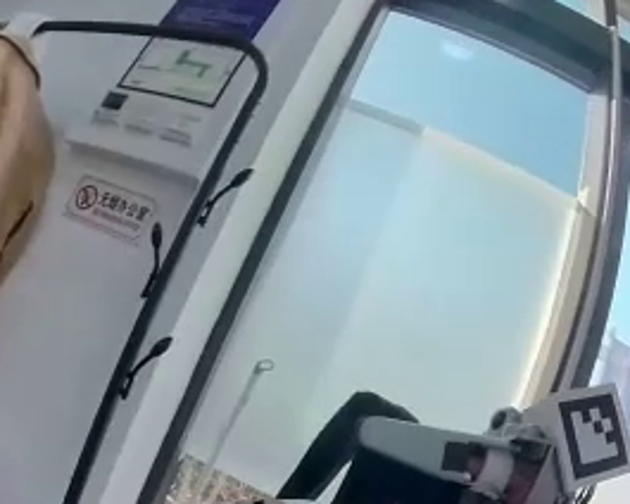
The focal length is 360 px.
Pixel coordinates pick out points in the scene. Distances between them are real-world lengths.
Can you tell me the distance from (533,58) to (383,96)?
2.235 ft

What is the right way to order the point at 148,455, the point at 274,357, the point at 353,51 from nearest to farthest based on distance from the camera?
the point at 148,455, the point at 274,357, the point at 353,51

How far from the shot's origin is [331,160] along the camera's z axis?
4.013ft

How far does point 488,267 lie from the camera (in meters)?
1.13

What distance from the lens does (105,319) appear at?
728 millimetres

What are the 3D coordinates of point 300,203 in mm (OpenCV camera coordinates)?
(-44, -158, 1176)

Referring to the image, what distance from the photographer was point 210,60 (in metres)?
0.87

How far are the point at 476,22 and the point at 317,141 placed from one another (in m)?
0.93

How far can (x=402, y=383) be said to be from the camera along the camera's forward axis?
3.377 ft

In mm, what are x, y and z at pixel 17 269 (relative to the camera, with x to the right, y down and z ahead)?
(-777, 13, 766)

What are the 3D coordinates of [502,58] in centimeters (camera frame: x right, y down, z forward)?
(76.0, -79.6, 137.8)

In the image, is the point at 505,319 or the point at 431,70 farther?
the point at 431,70

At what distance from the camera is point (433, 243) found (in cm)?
115.0

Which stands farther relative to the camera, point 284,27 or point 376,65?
point 376,65

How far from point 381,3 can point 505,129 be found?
657mm

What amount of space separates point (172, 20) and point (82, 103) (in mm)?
347

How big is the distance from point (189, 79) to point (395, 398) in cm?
104.3

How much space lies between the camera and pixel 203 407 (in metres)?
0.99

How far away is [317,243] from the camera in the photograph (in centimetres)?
114.1

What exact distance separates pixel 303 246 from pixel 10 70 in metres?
0.93

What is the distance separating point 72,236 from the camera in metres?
0.79

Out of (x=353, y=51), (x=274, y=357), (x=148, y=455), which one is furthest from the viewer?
(x=353, y=51)

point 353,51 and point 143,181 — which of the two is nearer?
point 143,181
